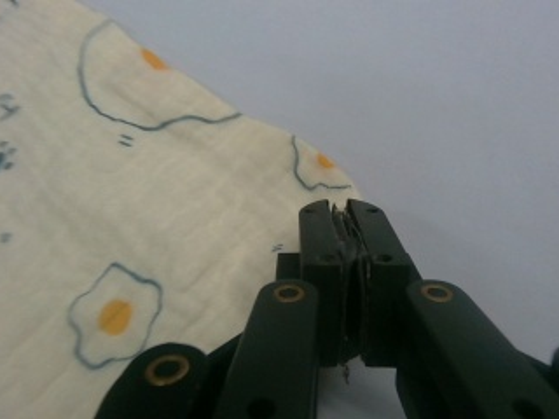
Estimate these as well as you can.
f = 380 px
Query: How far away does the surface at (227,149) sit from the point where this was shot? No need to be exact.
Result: About 12 centimeters.
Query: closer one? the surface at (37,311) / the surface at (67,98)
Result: The surface at (37,311).
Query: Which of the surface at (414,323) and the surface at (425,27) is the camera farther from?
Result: The surface at (425,27).
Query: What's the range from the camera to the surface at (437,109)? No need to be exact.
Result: About 14 centimeters.
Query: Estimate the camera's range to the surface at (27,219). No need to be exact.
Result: About 13 centimeters.
